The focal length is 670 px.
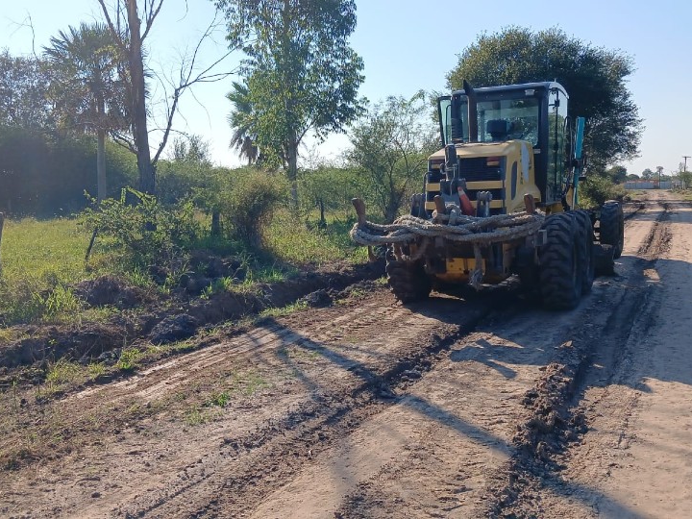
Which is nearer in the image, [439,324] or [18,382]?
[18,382]

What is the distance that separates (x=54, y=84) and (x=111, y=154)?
67.6 feet

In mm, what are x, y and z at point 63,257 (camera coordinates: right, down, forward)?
(-5598, -48, 13670)

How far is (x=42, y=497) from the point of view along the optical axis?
4.52 m

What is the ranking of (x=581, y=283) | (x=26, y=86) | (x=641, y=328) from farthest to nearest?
1. (x=26, y=86)
2. (x=581, y=283)
3. (x=641, y=328)

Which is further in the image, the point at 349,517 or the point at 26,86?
the point at 26,86

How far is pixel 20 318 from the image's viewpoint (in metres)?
9.00

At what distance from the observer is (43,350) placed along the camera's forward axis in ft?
26.0

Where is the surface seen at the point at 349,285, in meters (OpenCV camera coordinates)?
(0.07, 0.48, 12.25)

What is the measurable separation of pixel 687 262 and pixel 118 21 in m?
13.3

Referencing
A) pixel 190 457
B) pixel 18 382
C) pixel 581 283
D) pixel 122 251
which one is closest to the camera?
pixel 190 457

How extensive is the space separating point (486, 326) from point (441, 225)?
57.7 inches

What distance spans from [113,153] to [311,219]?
19.9 metres

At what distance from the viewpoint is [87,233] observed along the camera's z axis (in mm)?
15614

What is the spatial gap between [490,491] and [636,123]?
118 feet

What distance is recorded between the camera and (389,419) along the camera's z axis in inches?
220

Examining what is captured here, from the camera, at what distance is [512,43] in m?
30.0

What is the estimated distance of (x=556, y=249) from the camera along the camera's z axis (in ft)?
29.5

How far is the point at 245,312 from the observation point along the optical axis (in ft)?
33.5

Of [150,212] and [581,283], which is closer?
[581,283]

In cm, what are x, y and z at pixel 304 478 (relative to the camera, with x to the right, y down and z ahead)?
(-28, 149, 460)

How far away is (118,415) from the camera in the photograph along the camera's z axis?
234 inches

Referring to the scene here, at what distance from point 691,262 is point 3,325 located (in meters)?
12.8
